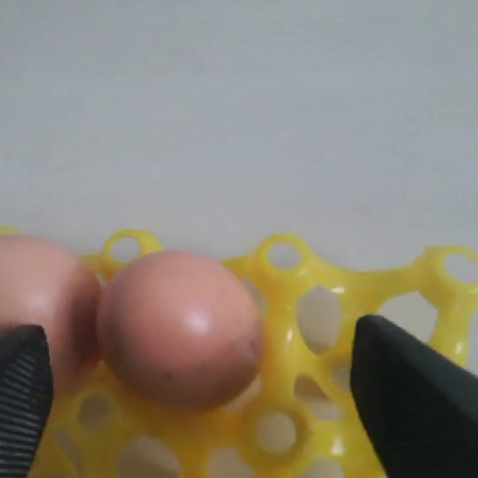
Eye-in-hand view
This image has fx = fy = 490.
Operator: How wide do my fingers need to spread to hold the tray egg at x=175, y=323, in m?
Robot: approximately 0.044 meters
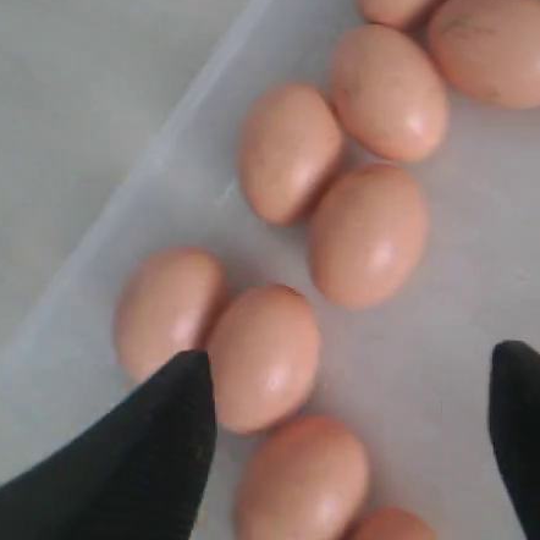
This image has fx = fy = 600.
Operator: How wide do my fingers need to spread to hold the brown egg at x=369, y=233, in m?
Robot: approximately 0.045 meters
